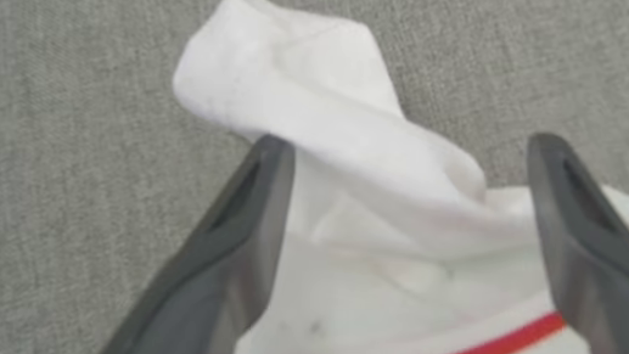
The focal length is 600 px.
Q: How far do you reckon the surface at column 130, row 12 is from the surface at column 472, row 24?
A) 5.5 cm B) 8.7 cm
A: B
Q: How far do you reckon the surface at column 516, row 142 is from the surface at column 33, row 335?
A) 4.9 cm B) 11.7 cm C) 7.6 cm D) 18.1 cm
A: B
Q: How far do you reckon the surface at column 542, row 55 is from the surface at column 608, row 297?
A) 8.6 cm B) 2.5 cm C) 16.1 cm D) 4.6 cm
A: A
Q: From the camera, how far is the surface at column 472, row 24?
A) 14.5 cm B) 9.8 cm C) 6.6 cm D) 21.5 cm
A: A
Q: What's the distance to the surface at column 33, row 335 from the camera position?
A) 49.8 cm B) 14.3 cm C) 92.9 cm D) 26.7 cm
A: B
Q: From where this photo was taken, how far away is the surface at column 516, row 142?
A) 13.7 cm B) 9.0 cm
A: A
